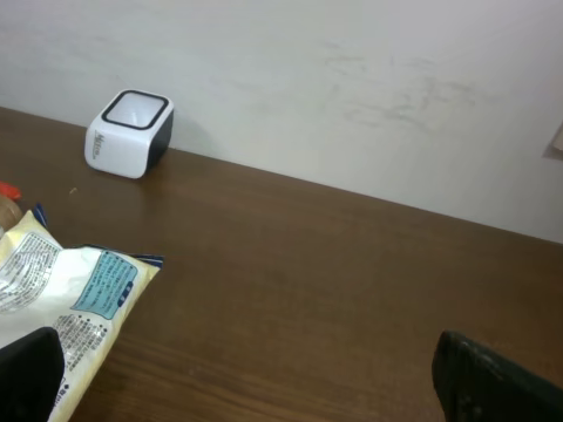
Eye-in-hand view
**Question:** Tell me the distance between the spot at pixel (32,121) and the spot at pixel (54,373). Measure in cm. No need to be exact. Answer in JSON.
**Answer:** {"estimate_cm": 66}

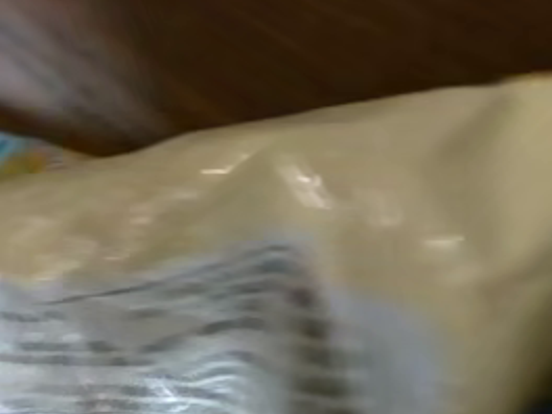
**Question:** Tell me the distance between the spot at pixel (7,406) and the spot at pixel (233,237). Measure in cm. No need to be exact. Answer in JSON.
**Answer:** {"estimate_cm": 5}

